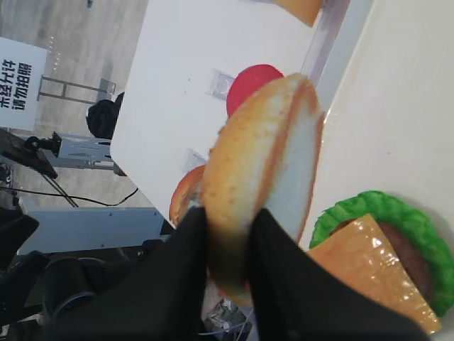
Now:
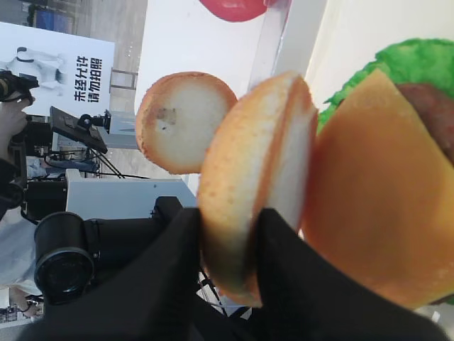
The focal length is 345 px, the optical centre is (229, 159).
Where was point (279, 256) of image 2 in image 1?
on the gripper
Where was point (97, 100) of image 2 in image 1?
[23, 108]
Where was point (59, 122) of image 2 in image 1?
[6, 144]
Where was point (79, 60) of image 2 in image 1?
[5, 63]
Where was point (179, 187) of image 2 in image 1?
[133, 214]
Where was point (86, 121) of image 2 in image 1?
[34, 143]
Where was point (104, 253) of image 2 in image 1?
hidden
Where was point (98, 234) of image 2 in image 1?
[102, 278]
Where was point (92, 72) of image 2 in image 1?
[19, 77]
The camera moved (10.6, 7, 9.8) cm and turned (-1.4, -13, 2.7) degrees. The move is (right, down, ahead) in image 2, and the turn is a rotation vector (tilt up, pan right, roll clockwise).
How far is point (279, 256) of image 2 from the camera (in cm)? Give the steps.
Match in image 1: it moves with the camera, so can't triangulate
Depth by eye ≈ 8.6 cm
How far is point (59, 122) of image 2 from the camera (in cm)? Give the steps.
Match in image 1: (6, 144)
Lens distortion: small
Without the rotation = (6, 144) rotated by (1.4, 13, -2.7) degrees = (104, 145)
Parallax in x = 104 − 59 = 45 px
Pixels from centre = 104 − 229 = -125 px
Depth = (focal length × move right − pixels from centre × move ahead) / parallax = (345 × 10.6 − (-125) × 9.8) / 45 = (3657 − (-1225)) / 45 = 4882 / 45 = 108.5 cm
